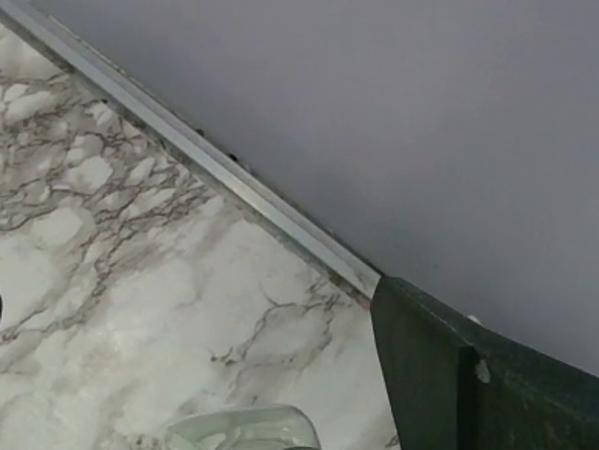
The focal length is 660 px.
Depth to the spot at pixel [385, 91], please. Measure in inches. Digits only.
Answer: 13.9
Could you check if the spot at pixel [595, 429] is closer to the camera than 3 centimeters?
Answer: nope
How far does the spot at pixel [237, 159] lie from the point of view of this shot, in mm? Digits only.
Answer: 494
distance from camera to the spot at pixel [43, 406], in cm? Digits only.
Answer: 37.8
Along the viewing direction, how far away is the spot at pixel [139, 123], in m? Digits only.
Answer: 0.458
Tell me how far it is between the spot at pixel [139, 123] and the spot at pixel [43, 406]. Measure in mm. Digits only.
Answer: 200
